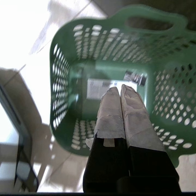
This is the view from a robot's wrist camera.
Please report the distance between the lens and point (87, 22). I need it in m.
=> About 0.357 m.
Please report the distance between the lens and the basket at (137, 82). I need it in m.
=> About 0.691 m.
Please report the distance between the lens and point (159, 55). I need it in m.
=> About 0.556 m.
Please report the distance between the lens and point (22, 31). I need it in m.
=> About 0.623 m.
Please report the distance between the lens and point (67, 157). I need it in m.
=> About 0.676 m.
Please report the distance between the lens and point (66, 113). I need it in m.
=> About 0.573 m.
